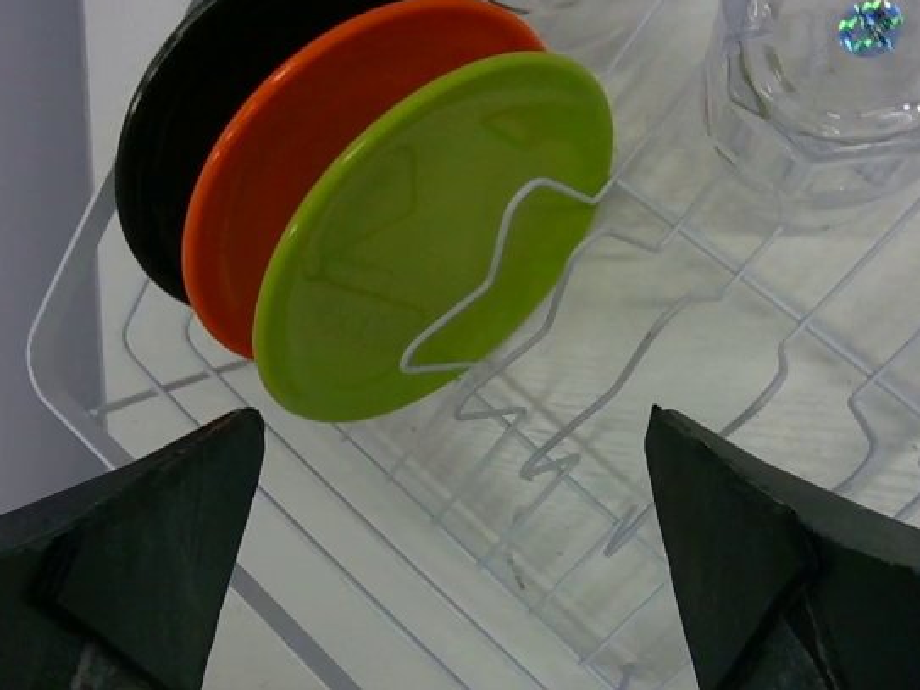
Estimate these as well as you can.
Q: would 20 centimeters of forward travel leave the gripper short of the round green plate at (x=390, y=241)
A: No
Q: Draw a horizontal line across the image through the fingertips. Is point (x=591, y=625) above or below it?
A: Below
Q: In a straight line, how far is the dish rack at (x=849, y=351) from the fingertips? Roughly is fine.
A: ~19 centimeters
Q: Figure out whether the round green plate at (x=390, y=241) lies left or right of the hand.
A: Left
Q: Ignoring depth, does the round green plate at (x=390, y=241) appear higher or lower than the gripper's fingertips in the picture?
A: Higher
